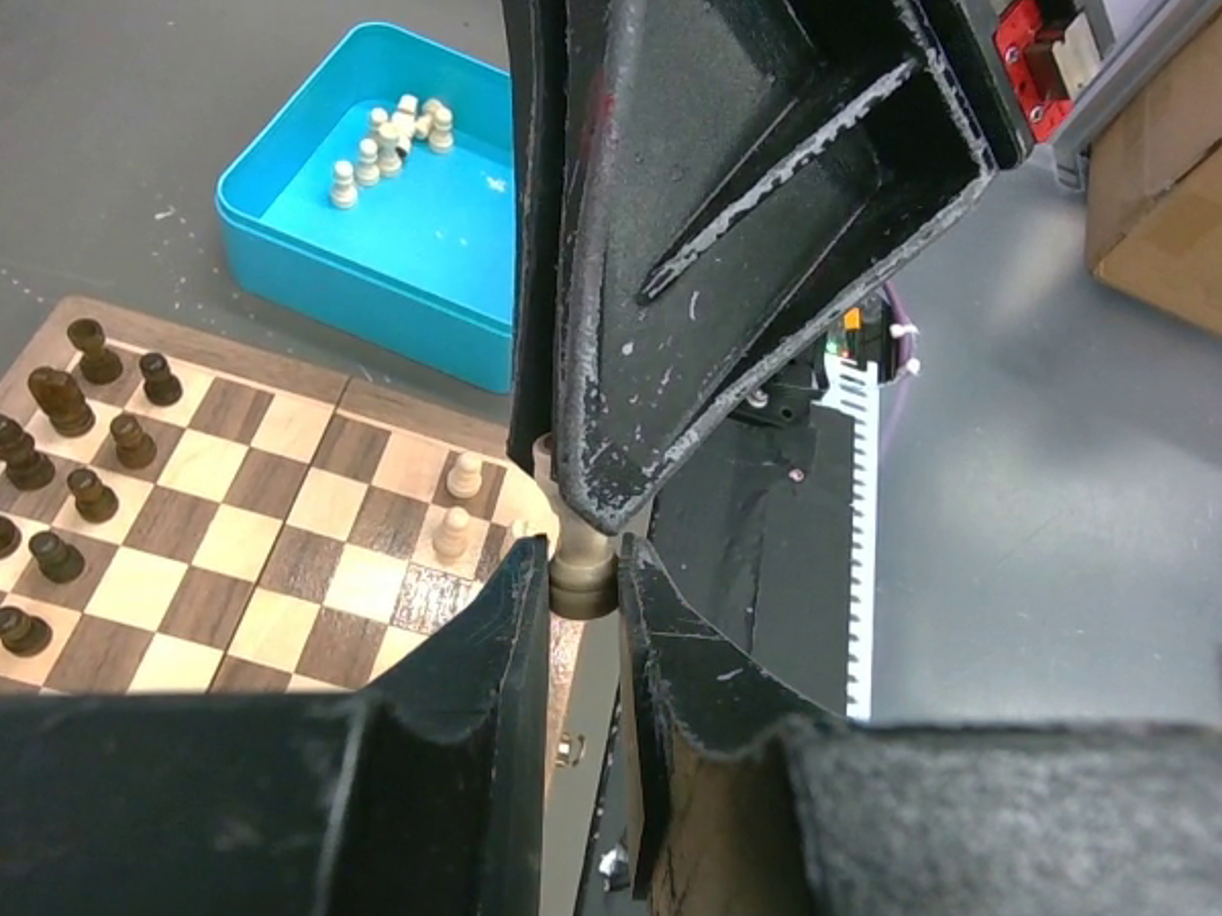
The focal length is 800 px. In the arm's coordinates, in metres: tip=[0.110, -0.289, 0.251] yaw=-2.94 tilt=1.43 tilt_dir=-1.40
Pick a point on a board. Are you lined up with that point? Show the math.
Board: at (264, 562)
Going straight down, the gripper lands at: (584, 558)
Error right in the image ~ -0.100 m
Error up in the image ~ 0.079 m
Image right, in the arm's axes = (cos(yaw), sin(yaw)) = (cos(-2.94), sin(-2.94)) = (-0.980, -0.200)
Image up, in the arm's axes = (-sin(yaw), cos(yaw)) = (0.200, -0.980)
Move = error right * image right + error up * image up = -0.100 * (-0.980, -0.200) + 0.079 * (0.200, -0.980) = (0.114, -0.057) m
New position = tip + move = (0.110, -0.289) + (0.114, -0.057) = (0.224, -0.346) m
Length of the move = sqrt(0.114**2 + (-0.057)**2) = 0.127 m
Lined up (within 0.02 m)? 0.127 >= 0.02, so no
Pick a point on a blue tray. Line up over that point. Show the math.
Blue tray: at (427, 300)
Going straight down, the gripper lands at: (584, 558)
Error right in the image ~ -0.046 m
Error up in the image ~ 0.215 m
Image right, in the arm's axes = (cos(yaw), sin(yaw)) = (cos(-2.94), sin(-2.94)) = (-0.980, -0.200)
Image up, in the arm's axes = (-sin(yaw), cos(yaw)) = (0.200, -0.980)
Move = error right * image right + error up * image up = -0.046 * (-0.980, -0.200) + 0.215 * (0.200, -0.980) = (0.088, -0.202) m
New position = tip + move = (0.110, -0.289) + (0.088, -0.202) = (0.198, -0.491) m
Length of the move = sqrt(0.088**2 + (-0.202)**2) = 0.220 m
Lined up to begin with (within 0.02 m)? 0.220 >= 0.02, so no
